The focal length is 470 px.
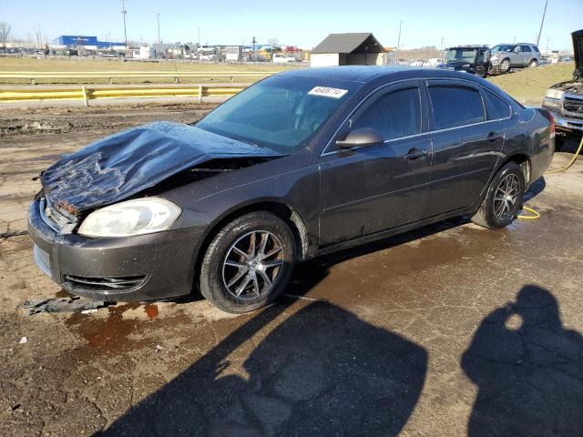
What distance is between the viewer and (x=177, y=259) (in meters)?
2.96

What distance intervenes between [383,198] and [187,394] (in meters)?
2.21

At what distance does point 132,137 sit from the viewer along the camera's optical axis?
12.6ft

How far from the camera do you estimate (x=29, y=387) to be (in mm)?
2590

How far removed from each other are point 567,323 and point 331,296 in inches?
68.5

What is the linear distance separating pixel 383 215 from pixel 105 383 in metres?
2.47

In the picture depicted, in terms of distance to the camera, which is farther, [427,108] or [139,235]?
[427,108]

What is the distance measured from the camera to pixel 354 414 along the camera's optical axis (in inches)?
97.5

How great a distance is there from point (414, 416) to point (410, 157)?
7.15ft

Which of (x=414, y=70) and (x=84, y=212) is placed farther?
(x=414, y=70)

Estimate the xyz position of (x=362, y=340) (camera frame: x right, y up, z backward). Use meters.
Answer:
(0.47, -0.82, -3.13)

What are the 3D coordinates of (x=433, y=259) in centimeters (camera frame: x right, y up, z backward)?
(137, -39, -450)

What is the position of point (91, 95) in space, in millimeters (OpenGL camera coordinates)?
(-7025, 4337, -16344)

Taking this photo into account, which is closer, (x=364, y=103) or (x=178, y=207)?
(x=178, y=207)

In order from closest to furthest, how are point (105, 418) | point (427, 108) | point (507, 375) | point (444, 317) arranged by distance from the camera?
point (105, 418)
point (507, 375)
point (444, 317)
point (427, 108)

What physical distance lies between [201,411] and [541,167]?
4918 millimetres

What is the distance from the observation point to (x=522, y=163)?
5.30 metres

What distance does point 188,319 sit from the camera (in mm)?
3320

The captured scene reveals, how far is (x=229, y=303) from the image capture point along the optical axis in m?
3.27

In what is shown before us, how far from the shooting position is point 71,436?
227 cm

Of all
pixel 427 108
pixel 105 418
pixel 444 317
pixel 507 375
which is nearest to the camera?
pixel 105 418

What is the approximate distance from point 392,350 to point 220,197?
1498mm

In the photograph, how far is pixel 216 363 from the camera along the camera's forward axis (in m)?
2.84
